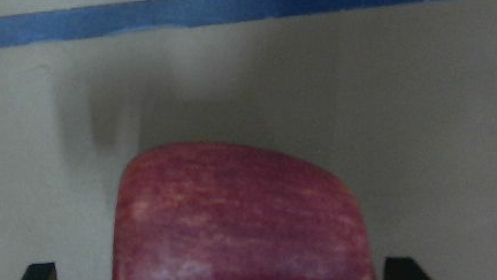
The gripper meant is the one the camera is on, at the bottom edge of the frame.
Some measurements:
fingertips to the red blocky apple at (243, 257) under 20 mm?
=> no
